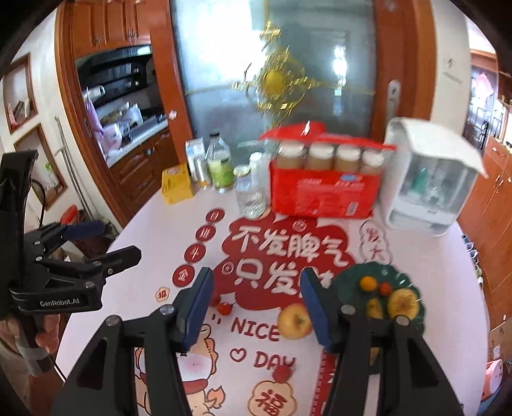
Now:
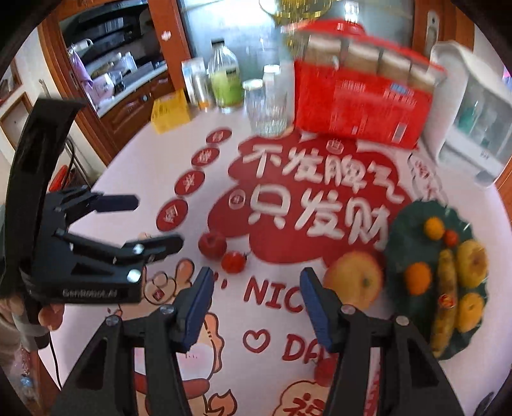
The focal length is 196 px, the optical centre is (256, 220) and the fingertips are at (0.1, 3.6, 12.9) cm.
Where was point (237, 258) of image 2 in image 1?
[227, 305]
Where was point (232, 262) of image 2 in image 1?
[224, 308]
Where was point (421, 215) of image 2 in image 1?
[358, 275]
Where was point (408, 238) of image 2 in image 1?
[344, 291]
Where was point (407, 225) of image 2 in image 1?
[346, 282]
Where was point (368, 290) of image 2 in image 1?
[302, 326]
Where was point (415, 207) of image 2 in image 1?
[355, 268]
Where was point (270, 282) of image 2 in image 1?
[247, 320]
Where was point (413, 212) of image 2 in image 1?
[353, 272]
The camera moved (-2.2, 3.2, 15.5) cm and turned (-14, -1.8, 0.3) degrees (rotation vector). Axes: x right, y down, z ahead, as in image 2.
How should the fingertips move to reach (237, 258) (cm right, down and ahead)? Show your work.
In image 1: (227, 305)
Lens distortion: small
With the camera's turn undone = (227, 305) rotated by (14, 1.8, -0.3) degrees = (235, 253)
Parallax in y = 253 − 258 = -5 px, too small to triangulate
Estimated depth ≈ 21.7 cm
Right of the camera = (x − centre x) × depth / focal length = (237 − 256) × 21.7 / 196 = -2.1 cm
Down from the camera = (y − centre y) × depth / focal length = (258 − 220) × 21.7 / 196 = 4.2 cm
From the fingertips = (right, down, depth) − fingertips = (-2.1, 4.2, 21.7) − (0.1, 3.6, 12.9) = (-2.2, 0.6, 8.8) cm
Would the fingertips close on that exact spot? no
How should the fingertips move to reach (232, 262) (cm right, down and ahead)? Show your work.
In image 1: (224, 308)
Lens distortion: small
With the camera's turn undone = (224, 308) rotated by (14, 1.8, -0.3) degrees = (233, 255)
Parallax in y = 255 − 262 = -7 px, too small to triangulate
Estimated depth ≈ 21.5 cm
Right of the camera = (x − centre x) × depth / focal length = (232 − 256) × 21.5 / 196 = -2.6 cm
Down from the camera = (y − centre y) × depth / focal length = (262 − 220) × 21.5 / 196 = 4.6 cm
From the fingertips = (right, down, depth) − fingertips = (-2.6, 4.6, 21.5) − (0.1, 3.6, 12.9) = (-2.7, 1.0, 8.6) cm
Would the fingertips close on that exact spot? no
